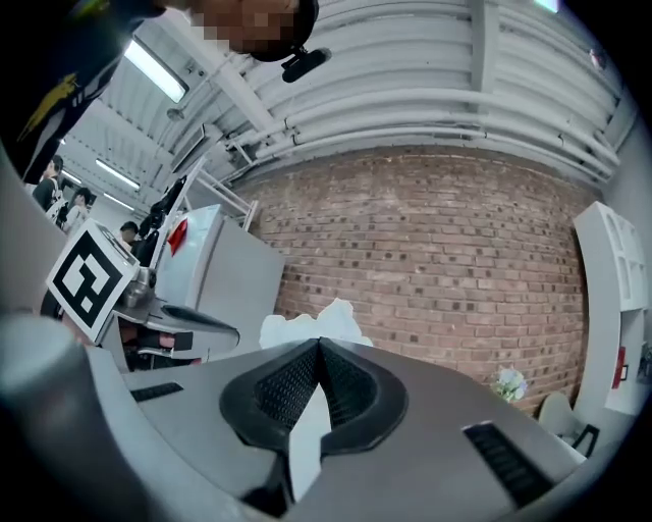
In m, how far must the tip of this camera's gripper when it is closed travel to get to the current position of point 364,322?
0.69

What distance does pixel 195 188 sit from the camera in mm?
840

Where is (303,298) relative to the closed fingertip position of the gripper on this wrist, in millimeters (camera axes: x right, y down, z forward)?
(-121, 164, 779)

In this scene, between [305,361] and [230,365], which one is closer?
[230,365]

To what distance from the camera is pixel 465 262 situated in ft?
2.00

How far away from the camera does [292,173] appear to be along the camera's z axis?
1.27 meters

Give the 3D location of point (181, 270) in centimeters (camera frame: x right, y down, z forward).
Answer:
(-53.5, 3.4, 45.0)

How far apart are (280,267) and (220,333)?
0.80m

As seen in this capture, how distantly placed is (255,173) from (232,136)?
1.781 ft

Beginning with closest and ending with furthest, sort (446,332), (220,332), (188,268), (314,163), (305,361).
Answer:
(305,361)
(220,332)
(188,268)
(446,332)
(314,163)

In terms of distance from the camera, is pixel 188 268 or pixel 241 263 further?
pixel 241 263

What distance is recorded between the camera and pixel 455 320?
1.834 ft

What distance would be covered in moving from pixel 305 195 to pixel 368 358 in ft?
3.95

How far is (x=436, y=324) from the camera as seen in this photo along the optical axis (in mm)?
591

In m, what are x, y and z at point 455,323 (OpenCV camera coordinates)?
(0.609, 0.289, 0.555)

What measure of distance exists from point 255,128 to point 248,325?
1.62 metres

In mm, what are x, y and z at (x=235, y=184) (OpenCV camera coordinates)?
(-1139, -994, 1682)

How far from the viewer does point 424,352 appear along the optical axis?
576 millimetres

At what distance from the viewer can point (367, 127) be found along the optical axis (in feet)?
2.88

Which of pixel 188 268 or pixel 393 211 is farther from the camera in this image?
pixel 393 211

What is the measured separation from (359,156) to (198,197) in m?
1.30

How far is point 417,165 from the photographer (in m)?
0.84

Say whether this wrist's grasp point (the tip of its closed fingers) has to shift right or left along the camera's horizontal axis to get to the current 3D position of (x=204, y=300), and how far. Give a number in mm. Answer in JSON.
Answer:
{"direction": "left", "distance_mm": 435}

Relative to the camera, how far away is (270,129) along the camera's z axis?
0.98 metres

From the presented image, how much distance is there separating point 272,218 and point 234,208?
0.33 m

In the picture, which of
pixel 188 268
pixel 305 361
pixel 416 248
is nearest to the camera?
pixel 305 361

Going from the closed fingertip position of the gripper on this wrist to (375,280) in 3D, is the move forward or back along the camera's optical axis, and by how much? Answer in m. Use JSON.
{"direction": "forward", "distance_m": 0.654}
